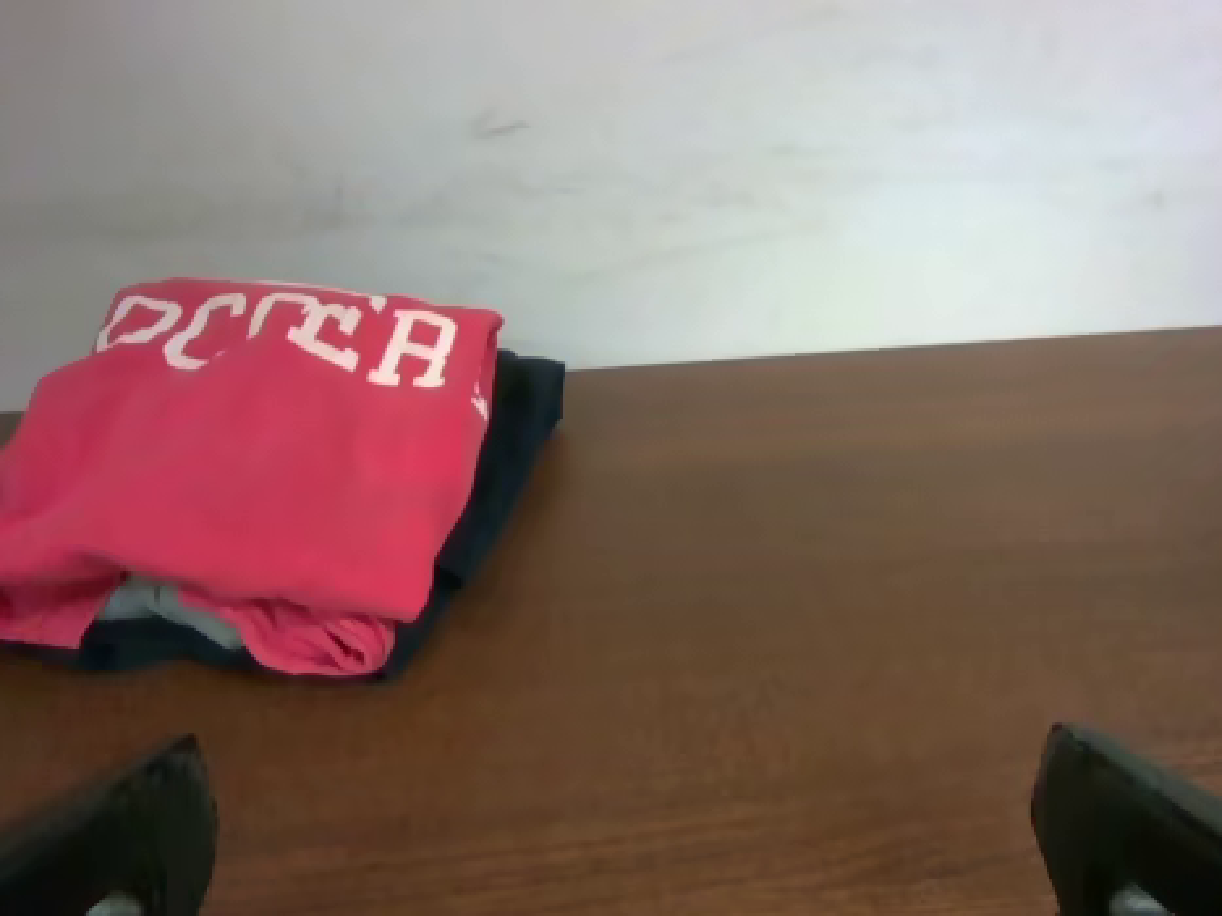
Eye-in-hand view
Moving the red fabric located at (236,459) which way, left or right, would make it less off-centre in the picture?
A) right
B) left
A) right
If the red fabric located at (236,459) were slid straight up to the top edge of the photo, would it still be in the left half?
A) no
B) yes
B) yes
